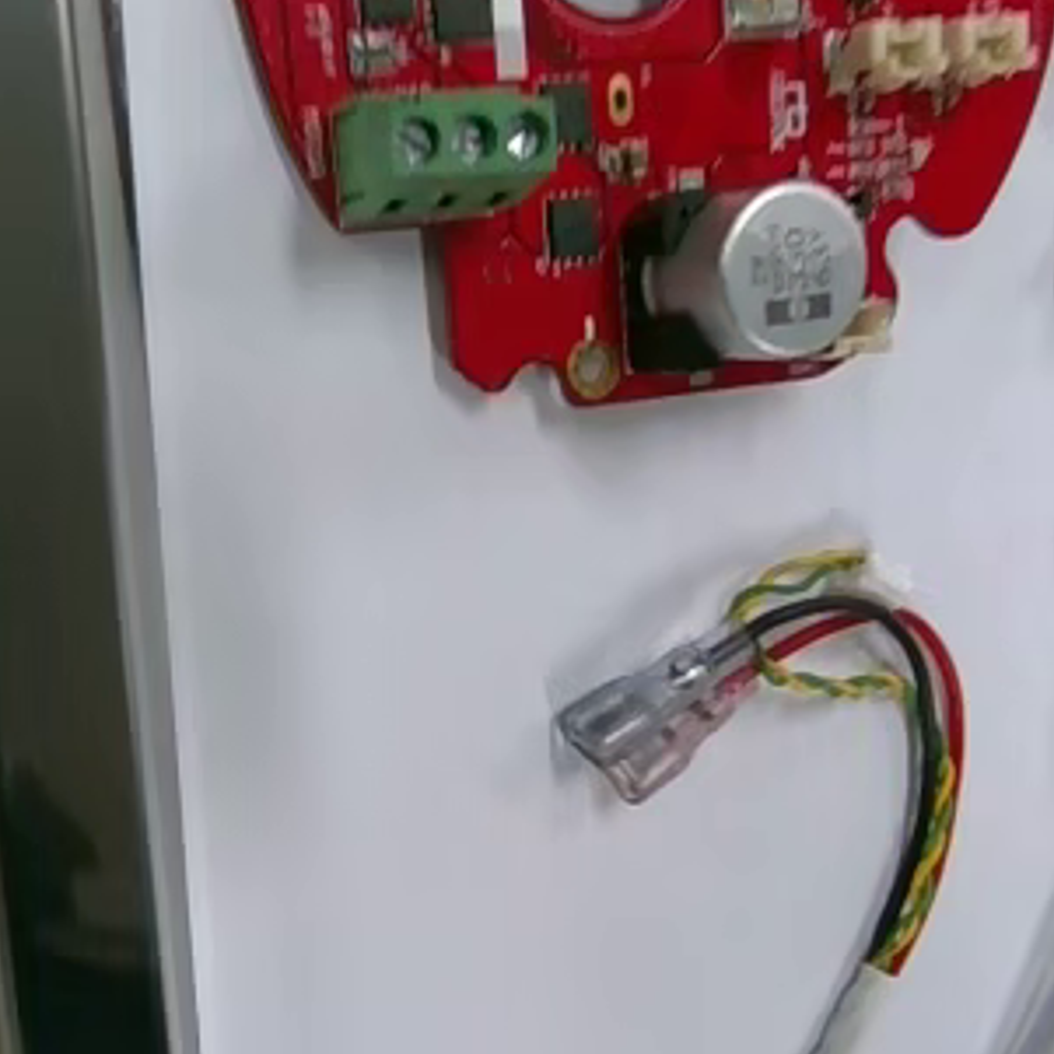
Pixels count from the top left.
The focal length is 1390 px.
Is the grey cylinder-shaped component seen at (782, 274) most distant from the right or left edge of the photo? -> Left.
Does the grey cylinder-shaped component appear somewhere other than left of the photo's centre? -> Yes.
